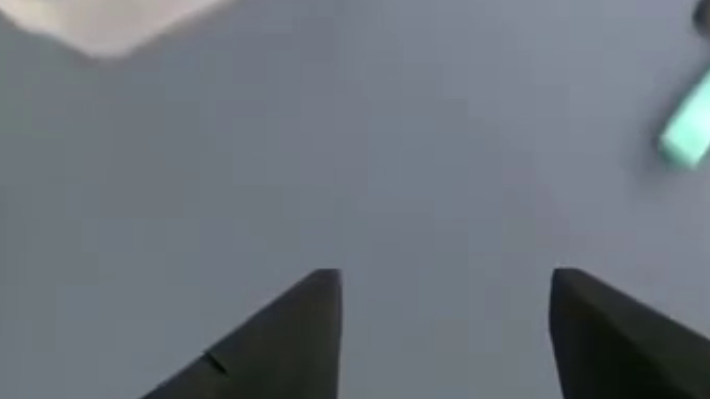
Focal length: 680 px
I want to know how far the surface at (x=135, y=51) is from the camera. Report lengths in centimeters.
27.5

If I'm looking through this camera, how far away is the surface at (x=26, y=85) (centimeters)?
27.1

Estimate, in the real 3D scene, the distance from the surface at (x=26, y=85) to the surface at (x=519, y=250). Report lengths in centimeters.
20.3

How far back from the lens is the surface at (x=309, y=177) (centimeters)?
26.9

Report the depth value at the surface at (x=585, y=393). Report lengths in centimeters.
9.2

